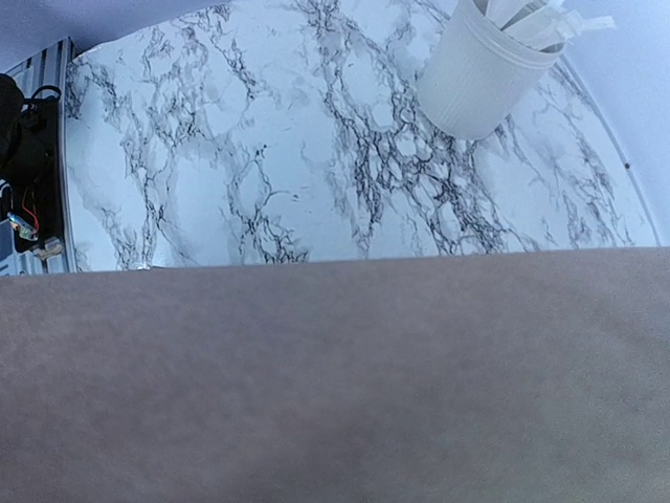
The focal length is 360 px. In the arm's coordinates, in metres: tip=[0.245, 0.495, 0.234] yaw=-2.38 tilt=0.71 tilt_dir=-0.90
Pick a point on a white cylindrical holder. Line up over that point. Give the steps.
White cylindrical holder: at (479, 72)
Spot straight below the gripper: (307, 371)
Gap right in the image ≈ 0.146 m
Gap up in the image ≈ 0.246 m
Image right, in the arm's axes = (cos(yaw), sin(yaw)) = (cos(-2.38), sin(-2.38)) = (-0.724, -0.690)
Image up, in the arm's axes = (-sin(yaw), cos(yaw)) = (0.690, -0.724)
Move = gap right · image right + gap up · image up = 0.146 · (-0.724, -0.690) + 0.246 · (0.690, -0.724) = (0.064, -0.279) m
Target = tip + move = (0.245, 0.495) + (0.064, -0.279) = (0.309, 0.216) m
Length of the move = √(0.064² + (-0.279)²) = 0.286 m
Already lined up (within 0.02 m)? 0.286 ≥ 0.02, so no
